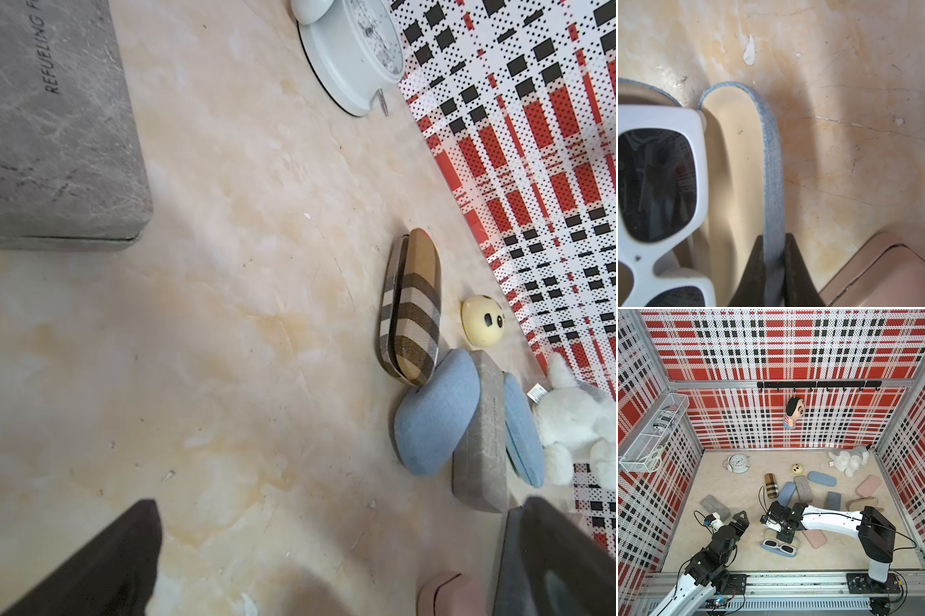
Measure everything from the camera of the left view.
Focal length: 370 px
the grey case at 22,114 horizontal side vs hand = left
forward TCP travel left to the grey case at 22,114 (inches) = 4
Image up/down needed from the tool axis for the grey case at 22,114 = up
